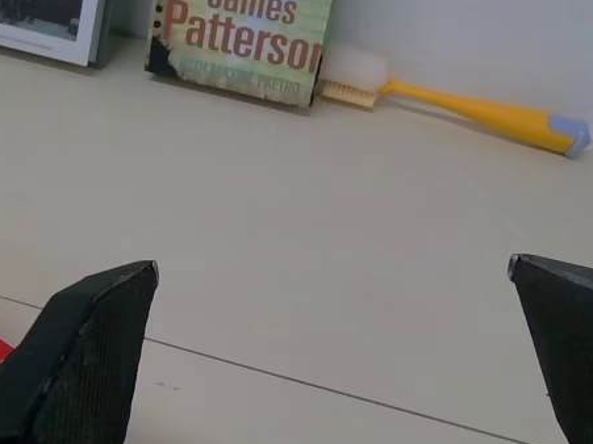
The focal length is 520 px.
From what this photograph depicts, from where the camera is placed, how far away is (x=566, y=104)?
0.590m

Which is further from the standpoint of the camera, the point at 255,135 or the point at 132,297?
the point at 255,135

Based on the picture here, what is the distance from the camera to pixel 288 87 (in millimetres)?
513

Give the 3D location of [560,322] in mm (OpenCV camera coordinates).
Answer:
(44, 17, 86)

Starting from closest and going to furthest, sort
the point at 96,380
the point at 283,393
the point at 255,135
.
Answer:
the point at 96,380 < the point at 283,393 < the point at 255,135

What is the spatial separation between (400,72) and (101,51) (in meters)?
0.325

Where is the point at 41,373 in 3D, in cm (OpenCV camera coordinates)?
(-3.1, 1.8, 6.0)

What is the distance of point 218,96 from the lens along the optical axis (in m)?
0.525

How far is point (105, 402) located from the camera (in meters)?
0.075

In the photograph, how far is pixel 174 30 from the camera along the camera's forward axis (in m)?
0.506

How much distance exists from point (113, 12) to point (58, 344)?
2.014 feet

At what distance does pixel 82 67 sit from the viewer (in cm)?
52.8

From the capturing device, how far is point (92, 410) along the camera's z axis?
0.229 ft

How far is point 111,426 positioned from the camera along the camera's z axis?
7.6 centimetres

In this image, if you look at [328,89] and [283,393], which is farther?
[328,89]

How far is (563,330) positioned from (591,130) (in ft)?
1.993

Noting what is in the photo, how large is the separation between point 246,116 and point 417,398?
329 mm

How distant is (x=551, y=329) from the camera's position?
89mm

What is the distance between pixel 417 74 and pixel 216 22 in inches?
9.16

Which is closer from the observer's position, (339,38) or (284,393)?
(284,393)

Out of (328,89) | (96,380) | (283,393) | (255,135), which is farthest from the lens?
(328,89)

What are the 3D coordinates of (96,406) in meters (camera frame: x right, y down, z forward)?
(-0.028, 0.026, 0.071)

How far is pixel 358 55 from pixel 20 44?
0.350 meters
